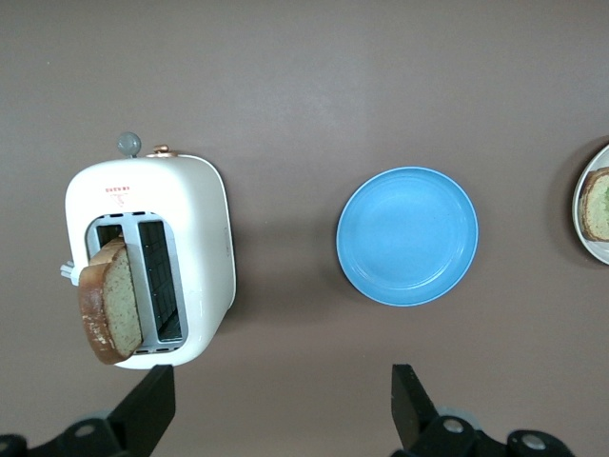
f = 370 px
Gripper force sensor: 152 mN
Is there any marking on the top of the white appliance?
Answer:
It has a small red or orange printed logo near its top edge.
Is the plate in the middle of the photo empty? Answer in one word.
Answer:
Yes
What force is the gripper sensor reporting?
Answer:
152 mN
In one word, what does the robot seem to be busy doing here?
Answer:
Toasting
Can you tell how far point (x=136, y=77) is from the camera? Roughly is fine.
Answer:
In this image, the depth of point (x=136, y=77) is roughly 48 centimeters.
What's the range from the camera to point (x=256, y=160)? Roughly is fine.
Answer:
Along the camera's viewing axis, point (x=256, y=160) is 51 centimeters out.
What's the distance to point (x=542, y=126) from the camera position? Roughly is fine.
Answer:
The camera depth at point (x=542, y=126) is 51 centimeters.
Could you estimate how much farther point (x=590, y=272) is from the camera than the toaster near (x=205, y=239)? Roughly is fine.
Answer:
From the camera, point (x=590, y=272) is more distant than the toaster near (x=205, y=239) by 16 centimeters.
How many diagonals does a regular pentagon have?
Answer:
Five diagonals
